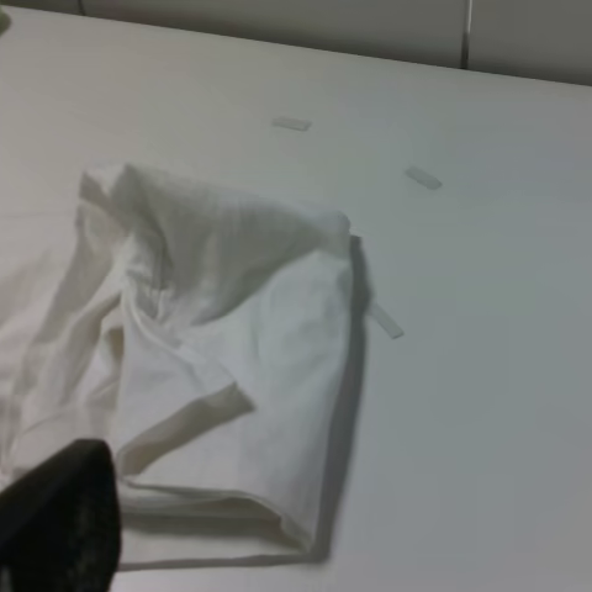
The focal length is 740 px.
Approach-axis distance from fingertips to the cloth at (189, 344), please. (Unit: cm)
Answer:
29.2 cm
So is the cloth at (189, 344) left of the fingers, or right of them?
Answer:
left
